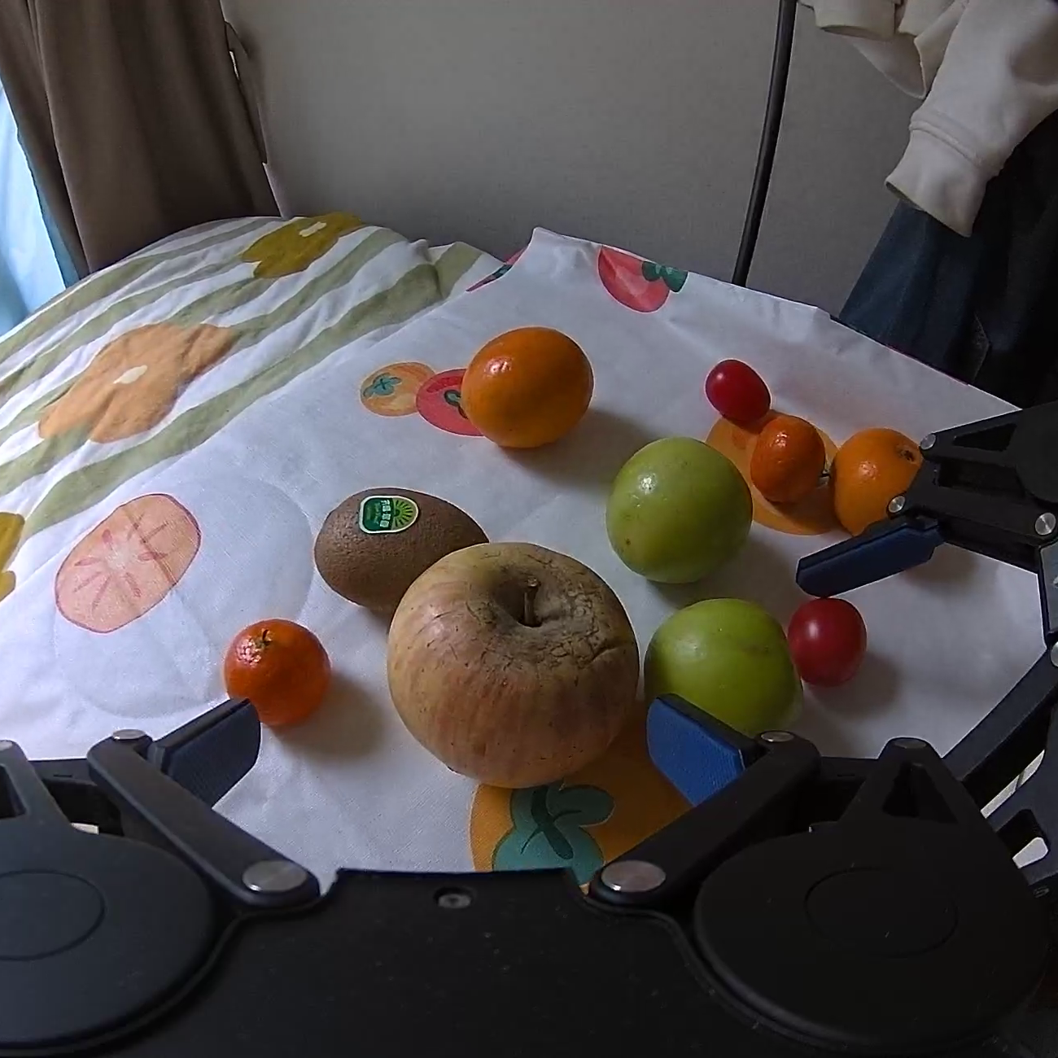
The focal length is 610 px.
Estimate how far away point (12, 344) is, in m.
0.81
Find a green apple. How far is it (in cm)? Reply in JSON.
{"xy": [722, 666], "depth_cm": 15.6}
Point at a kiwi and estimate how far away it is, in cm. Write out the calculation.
Location: (398, 548)
Edge pixels: (332, 590), (440, 499)
Apparent size = √((440 - 332)² + (590 - 499)²) = 141 px
Physical size ≈ 5.2 cm
Distance from the camera = focal length × physical size / apparent size = 610 × 5.2 / 141 = 22.5 cm
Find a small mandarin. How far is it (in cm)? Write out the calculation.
Location: (276, 670)
Edge pixels: (236, 635), (320, 705)
Apparent size = √((320 - 236)² + (705 - 635)²) = 109 px
Physical size ≈ 3.7 cm
Distance from the camera = focal length × physical size / apparent size = 610 × 3.7 / 109 = 20.7 cm
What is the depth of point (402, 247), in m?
0.77
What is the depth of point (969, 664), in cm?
18.9
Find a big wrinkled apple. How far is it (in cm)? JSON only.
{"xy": [512, 656], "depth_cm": 14.9}
